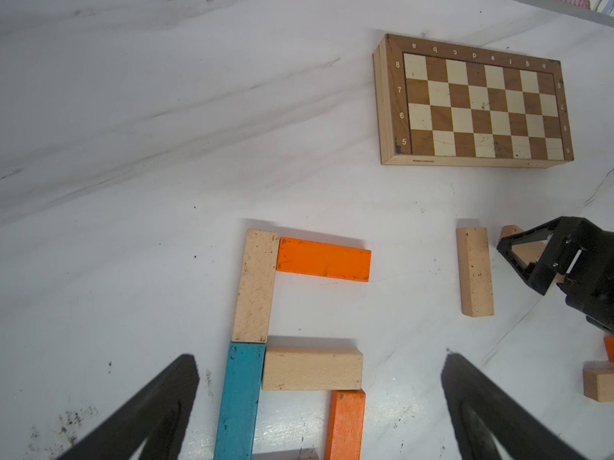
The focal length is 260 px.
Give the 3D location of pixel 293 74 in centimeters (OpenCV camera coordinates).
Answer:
(-1.3, -15.0, 26.5)

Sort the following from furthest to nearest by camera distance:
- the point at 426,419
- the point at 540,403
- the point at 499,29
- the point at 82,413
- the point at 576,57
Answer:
the point at 576,57, the point at 499,29, the point at 540,403, the point at 426,419, the point at 82,413

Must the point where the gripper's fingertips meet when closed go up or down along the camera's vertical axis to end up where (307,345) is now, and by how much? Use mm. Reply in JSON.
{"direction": "down", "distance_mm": 53}

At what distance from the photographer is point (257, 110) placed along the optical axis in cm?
25.4

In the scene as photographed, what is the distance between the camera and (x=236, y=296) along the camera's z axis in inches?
9.30

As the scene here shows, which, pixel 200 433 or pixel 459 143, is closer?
pixel 200 433

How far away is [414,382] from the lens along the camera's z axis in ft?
0.853

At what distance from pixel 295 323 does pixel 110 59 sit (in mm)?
275

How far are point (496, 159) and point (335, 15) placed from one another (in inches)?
9.20

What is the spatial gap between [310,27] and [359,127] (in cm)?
11.3

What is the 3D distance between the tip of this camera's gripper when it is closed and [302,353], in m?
0.143

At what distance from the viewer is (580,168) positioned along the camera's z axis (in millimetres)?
330

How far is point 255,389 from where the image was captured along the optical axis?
0.219 m

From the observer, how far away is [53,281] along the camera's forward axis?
0.213 meters

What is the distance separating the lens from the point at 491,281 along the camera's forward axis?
0.269 meters

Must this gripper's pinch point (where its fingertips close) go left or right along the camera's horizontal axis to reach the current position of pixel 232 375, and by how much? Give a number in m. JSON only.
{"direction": "left", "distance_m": 0.065}

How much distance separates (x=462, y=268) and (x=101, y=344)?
340 millimetres

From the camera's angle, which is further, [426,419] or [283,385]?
[426,419]

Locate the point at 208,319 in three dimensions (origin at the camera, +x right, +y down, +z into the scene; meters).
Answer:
(-0.085, 0.072, 0.231)

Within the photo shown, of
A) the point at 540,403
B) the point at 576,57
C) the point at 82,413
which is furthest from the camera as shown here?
the point at 576,57

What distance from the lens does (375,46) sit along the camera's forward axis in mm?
286

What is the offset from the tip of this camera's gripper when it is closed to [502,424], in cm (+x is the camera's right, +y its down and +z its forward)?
(4.5, -0.1, -3.1)

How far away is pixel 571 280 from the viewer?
21.1 centimetres

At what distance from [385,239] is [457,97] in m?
0.163

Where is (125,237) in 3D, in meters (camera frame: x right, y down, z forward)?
(-0.150, 0.005, 0.224)

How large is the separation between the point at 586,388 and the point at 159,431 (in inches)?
18.00

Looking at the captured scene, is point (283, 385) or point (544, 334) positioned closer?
point (283, 385)
